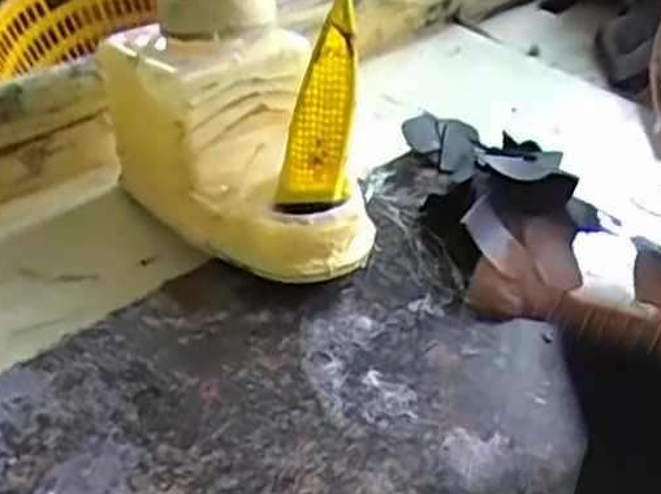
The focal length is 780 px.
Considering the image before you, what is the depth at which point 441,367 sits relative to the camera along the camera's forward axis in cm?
40.5

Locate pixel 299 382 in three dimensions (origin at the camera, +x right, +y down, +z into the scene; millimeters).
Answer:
(-15, 69, 393)

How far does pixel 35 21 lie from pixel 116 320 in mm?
1206

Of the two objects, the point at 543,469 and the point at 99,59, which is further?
the point at 99,59

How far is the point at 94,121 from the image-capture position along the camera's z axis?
0.55 metres

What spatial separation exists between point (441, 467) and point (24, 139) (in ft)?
1.16

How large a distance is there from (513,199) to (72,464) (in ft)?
0.90

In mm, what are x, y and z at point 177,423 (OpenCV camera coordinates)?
(-73, 84, 371)

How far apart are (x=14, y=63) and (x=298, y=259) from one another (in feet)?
3.49

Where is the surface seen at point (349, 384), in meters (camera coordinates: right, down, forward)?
(0.010, 0.070, 0.393)

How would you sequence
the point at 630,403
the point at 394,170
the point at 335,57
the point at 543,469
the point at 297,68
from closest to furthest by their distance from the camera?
1. the point at 630,403
2. the point at 543,469
3. the point at 335,57
4. the point at 297,68
5. the point at 394,170

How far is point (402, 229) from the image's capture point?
486mm

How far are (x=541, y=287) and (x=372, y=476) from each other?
5.89 inches

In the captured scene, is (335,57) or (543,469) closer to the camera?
(543,469)

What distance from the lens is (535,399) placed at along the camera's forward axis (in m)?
0.39

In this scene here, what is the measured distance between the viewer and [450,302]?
1.450ft

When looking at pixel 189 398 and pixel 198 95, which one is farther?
pixel 198 95

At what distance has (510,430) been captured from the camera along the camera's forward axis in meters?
0.38

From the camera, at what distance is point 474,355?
41.3 cm

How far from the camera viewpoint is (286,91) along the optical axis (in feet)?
1.53

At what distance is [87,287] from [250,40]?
0.18m

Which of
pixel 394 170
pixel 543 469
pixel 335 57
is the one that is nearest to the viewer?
pixel 543 469

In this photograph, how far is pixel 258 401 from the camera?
38.4 cm
